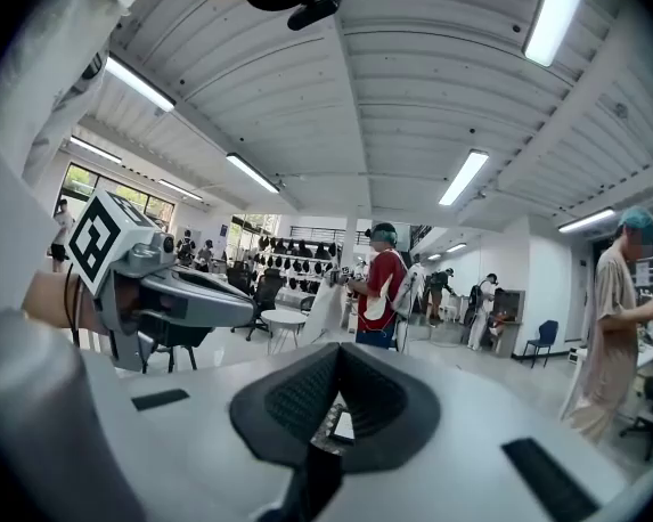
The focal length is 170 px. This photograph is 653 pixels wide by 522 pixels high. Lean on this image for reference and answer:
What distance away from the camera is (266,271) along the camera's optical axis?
10.114 feet

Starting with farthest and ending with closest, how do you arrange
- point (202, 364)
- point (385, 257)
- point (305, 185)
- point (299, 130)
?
point (305, 185)
point (299, 130)
point (202, 364)
point (385, 257)

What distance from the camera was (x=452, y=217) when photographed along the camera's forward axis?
3.226m

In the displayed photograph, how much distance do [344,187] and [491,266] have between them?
3916mm

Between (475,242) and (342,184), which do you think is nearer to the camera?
(342,184)

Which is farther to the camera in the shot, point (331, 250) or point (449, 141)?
point (331, 250)

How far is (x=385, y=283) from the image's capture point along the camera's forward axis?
1.196 m

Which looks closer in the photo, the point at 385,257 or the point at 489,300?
the point at 385,257

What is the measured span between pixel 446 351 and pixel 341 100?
4107 millimetres

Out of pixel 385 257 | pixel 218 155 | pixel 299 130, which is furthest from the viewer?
pixel 218 155

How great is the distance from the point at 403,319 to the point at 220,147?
3.136m

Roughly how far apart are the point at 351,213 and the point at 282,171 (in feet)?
6.105

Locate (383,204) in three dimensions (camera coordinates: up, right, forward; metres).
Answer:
(1.288, 1.284, 3.643)

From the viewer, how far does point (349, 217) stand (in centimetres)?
401.0

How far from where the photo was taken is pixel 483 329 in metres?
2.486

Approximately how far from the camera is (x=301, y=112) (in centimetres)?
157.5

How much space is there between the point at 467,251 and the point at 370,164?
4.200 metres

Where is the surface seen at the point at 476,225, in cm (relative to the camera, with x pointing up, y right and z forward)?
(81.5, 337.7, 300.0)

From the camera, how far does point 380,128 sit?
5.289 ft

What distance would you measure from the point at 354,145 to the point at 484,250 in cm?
420.1

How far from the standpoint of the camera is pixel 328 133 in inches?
73.74

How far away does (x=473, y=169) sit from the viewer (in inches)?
50.57

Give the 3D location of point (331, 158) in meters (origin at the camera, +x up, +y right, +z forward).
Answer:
(1.567, 0.052, 2.398)
